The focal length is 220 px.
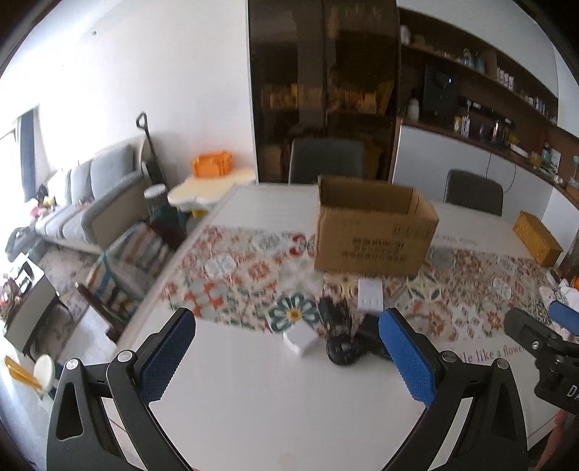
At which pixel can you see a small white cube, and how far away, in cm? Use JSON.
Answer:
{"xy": [300, 340], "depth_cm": 31.4}

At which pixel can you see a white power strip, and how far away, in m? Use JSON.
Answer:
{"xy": [369, 295], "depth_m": 0.388}

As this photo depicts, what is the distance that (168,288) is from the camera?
43.1cm

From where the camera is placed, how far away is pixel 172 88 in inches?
52.91

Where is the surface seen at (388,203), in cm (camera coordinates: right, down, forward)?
(23.9, -10.0, 48.1)

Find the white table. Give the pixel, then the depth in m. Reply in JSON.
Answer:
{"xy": [253, 391], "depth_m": 0.275}

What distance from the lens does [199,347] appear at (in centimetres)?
32.8

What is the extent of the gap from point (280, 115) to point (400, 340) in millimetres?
1376

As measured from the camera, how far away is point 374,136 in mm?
1175

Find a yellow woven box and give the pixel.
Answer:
(537, 237)

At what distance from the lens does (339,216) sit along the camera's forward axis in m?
0.370

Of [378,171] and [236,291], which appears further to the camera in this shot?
[378,171]

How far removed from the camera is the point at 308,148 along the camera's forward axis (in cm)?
100.7

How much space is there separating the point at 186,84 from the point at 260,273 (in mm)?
1792

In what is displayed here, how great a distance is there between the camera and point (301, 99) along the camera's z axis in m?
1.096

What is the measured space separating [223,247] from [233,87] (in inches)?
57.04

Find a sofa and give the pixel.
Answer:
[90,202]

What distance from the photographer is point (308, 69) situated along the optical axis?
3.138 feet

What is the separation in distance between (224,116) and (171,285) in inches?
60.32

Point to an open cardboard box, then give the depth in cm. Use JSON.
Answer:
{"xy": [372, 228], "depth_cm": 37.0}

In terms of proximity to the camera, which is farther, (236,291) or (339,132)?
(339,132)

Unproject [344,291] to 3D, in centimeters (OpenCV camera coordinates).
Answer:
(11.2, 8.9, 41.9)

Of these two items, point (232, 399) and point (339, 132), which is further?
point (339, 132)
